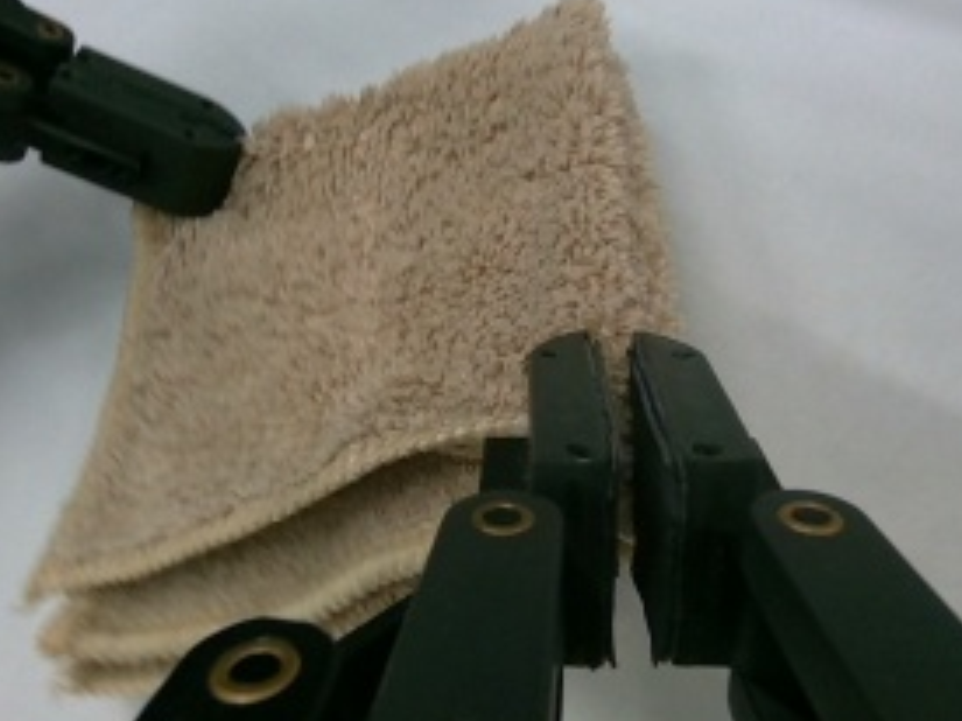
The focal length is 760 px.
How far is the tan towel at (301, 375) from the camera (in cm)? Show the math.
Real span: about 13.4 cm
Endpoints: (89, 462), (659, 229)
Span in pixels = sqrt((659 - 89)^2 + (462 - 229)^2) = 616 px
Depth = focal length * real span / span in pixels = 760 * 13.4 / 616 = 16.5 cm
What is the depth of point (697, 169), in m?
0.177
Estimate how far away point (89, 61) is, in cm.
17.6
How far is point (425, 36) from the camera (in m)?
0.235
